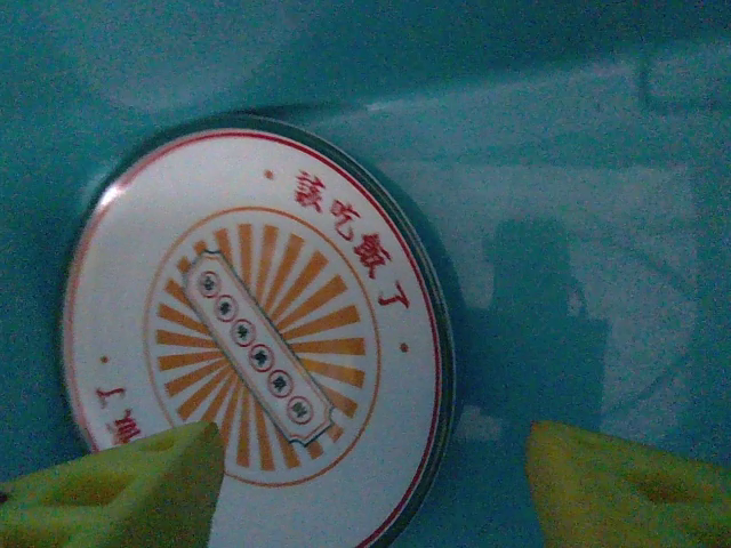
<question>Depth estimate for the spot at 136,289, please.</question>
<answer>approximately 19.6 cm</answer>
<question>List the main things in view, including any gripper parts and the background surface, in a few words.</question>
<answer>decorated round plate, two yellow gripper fingers, teal surface</answer>
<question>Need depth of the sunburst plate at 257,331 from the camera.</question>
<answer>approximately 17.8 cm</answer>
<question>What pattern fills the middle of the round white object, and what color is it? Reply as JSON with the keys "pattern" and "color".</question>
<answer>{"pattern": "sunburst rays", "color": "orange"}</answer>
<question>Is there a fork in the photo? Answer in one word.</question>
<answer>No</answer>
